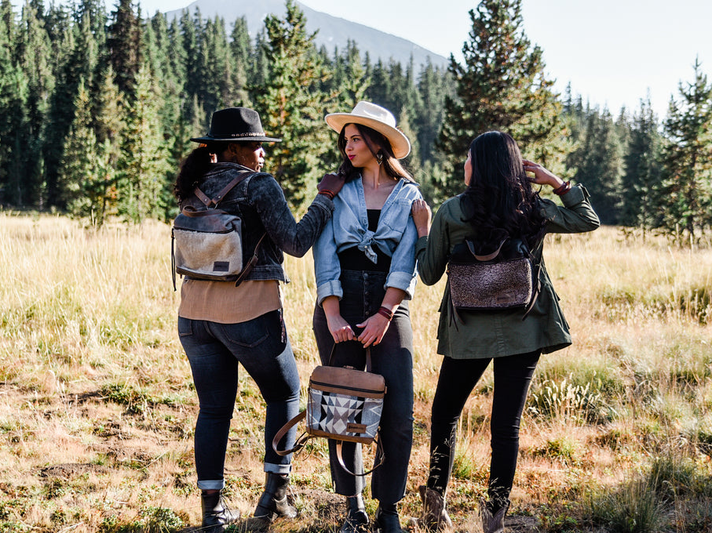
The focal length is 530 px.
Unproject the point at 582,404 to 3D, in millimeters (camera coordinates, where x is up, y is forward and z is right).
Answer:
(-1085, 4180, 1787)

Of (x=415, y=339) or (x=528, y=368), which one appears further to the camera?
(x=415, y=339)

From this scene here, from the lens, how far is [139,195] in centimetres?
2859

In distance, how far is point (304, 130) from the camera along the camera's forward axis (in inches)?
1027

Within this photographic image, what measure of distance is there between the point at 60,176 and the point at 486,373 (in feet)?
165

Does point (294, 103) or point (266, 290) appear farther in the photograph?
point (294, 103)

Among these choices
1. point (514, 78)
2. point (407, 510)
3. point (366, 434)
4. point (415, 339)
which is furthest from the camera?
point (514, 78)

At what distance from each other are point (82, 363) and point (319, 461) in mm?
2553

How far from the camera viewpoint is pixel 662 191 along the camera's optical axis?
75.2ft

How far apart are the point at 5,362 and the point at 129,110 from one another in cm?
3973

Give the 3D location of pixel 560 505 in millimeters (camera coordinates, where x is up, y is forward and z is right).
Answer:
(-1327, 2936, 1134)

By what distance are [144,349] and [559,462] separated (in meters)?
3.72

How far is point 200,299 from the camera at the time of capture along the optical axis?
238cm

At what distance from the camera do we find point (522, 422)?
396cm

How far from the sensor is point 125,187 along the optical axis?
2754 cm

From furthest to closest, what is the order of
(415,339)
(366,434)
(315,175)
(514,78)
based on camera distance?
(315,175) > (514,78) > (415,339) > (366,434)

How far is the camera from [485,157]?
7.62ft

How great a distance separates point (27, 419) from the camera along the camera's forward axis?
374cm

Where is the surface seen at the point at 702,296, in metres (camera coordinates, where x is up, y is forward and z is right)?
(-0.39, 6.85, 4.46)

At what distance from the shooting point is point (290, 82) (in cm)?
2401

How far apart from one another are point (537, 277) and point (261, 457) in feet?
7.22

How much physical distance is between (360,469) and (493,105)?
1999 cm

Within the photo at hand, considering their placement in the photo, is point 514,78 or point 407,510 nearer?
point 407,510
